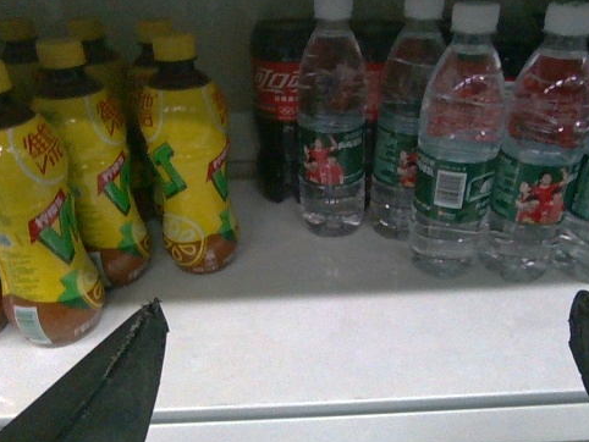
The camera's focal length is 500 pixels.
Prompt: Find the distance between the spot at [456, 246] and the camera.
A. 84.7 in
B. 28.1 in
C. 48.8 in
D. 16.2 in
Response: D.

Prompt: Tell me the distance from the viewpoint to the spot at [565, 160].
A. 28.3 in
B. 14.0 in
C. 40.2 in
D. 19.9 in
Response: B.

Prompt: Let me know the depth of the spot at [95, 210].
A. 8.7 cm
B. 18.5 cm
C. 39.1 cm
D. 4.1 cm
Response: C.

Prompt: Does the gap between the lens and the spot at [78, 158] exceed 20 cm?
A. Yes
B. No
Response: A.

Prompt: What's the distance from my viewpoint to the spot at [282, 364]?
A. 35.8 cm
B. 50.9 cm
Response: A.

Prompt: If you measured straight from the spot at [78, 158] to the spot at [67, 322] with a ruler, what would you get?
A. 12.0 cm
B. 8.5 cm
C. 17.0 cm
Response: A.

